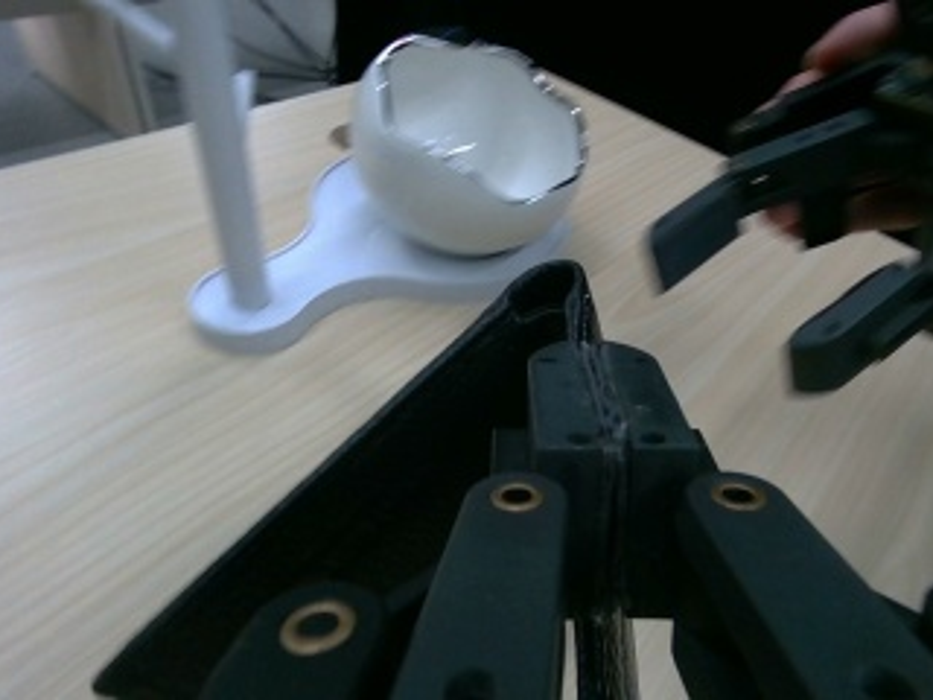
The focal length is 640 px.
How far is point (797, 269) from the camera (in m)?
0.481
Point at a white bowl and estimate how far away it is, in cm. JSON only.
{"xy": [465, 182], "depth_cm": 31.6}
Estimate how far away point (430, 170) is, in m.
0.316
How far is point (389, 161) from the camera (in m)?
0.325
